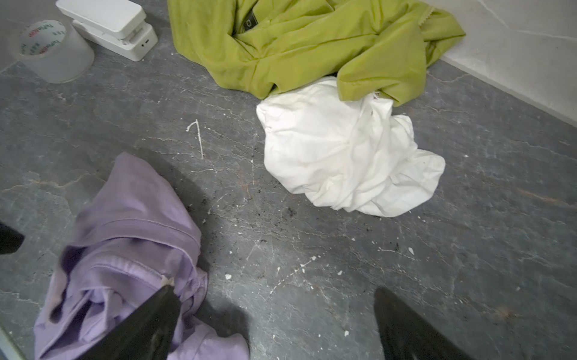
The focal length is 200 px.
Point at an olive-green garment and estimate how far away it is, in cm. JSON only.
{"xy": [375, 40], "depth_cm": 22.2}
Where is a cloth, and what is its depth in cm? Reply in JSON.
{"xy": [343, 154], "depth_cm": 26.3}
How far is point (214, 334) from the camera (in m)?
0.214
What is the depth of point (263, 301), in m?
0.250
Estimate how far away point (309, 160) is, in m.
0.262
